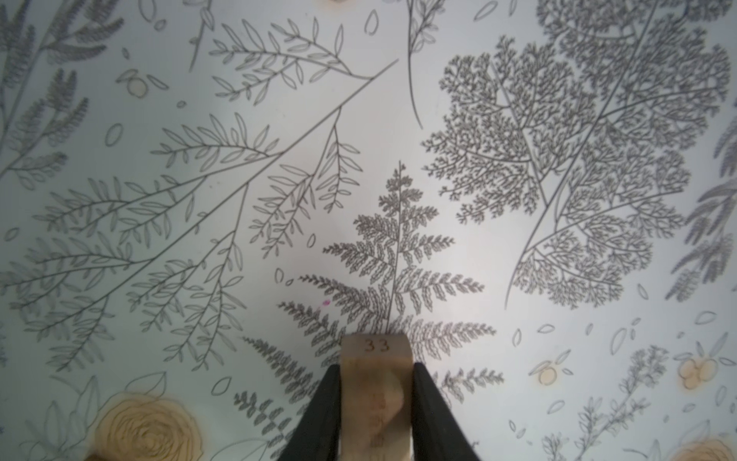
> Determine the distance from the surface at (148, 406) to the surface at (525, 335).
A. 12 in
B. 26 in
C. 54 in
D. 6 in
D. 6 in
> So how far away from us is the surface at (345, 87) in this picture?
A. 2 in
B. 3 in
B. 3 in
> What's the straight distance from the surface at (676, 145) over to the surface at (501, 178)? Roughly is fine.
3 in
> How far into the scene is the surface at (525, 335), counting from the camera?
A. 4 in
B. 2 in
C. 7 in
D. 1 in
A. 4 in
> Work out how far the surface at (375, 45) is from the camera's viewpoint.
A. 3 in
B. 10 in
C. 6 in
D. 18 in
A. 3 in
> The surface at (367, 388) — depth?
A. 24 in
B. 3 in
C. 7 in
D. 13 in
B. 3 in
